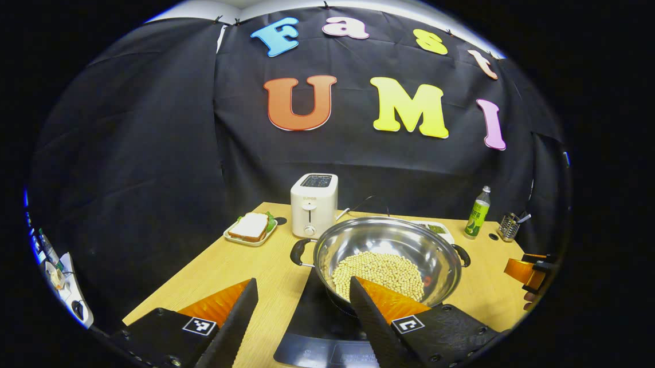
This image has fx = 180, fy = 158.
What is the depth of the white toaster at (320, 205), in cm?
48.5
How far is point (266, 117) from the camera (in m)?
0.696
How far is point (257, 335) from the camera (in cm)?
22.3
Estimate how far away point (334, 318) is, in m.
0.254
